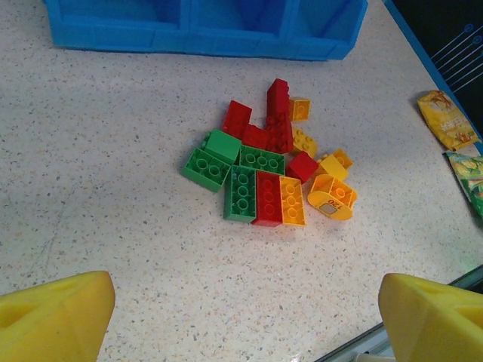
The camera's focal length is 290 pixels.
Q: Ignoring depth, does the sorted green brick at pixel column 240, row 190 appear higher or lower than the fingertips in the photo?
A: higher
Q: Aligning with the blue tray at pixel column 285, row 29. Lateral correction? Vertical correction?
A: right 2.2 inches / up 3.0 inches
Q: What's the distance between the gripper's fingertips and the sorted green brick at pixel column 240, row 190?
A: 10.1 inches
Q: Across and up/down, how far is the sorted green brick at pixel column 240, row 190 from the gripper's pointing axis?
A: left 0.3 inches / down 3.8 inches
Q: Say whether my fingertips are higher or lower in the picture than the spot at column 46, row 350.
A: higher
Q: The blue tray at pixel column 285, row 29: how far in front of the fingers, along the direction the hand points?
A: 16.5 inches
